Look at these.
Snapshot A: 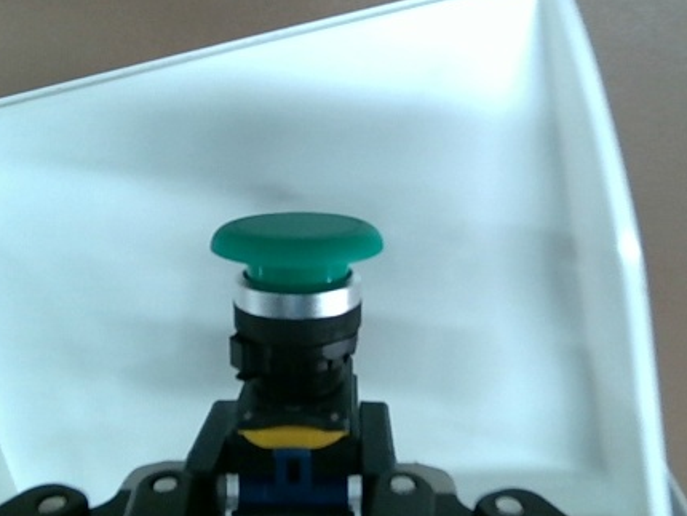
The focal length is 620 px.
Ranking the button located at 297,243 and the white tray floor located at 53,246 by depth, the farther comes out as the white tray floor.
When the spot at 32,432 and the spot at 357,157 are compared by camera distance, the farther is the spot at 32,432.
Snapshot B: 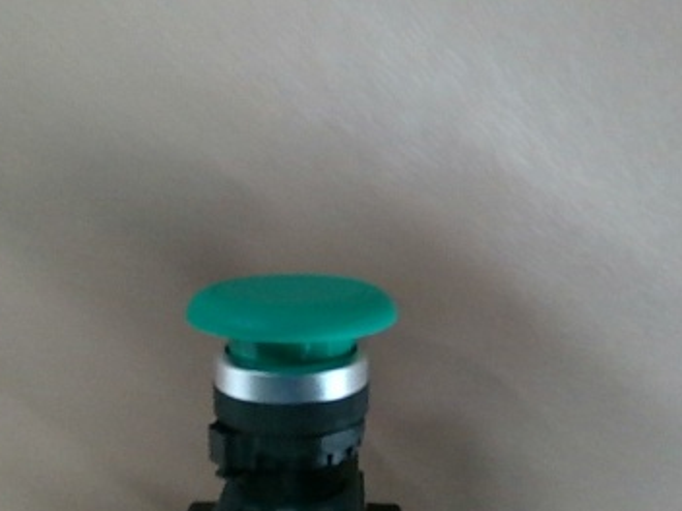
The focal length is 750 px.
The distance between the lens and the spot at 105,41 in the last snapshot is 18 cm.
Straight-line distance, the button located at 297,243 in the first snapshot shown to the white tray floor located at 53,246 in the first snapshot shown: 17 cm.
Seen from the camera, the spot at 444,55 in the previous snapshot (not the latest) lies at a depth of 24 cm.
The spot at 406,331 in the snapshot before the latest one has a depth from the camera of 27 cm.
